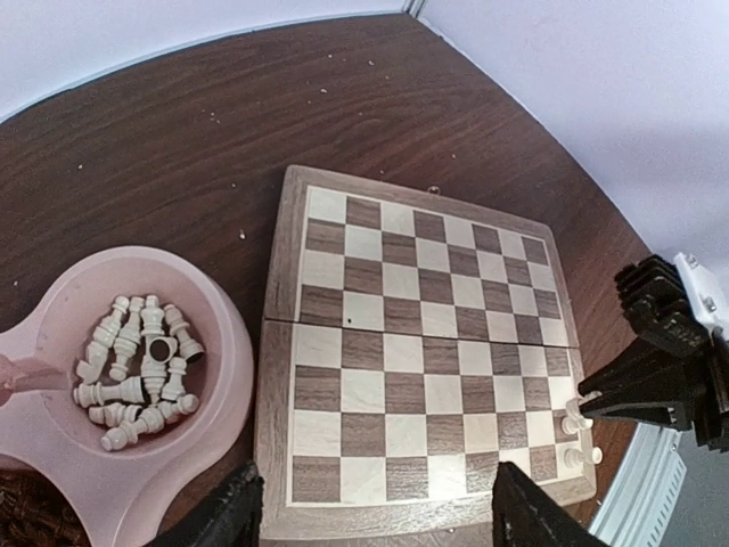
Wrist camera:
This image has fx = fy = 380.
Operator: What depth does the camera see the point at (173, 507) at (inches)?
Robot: 7.7
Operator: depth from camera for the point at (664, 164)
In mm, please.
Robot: 478
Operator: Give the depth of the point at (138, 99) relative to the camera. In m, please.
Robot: 0.323
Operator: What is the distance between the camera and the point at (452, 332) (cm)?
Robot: 29.4
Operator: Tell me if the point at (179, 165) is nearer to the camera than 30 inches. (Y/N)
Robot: Y
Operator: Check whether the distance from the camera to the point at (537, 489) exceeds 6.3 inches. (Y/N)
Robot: N
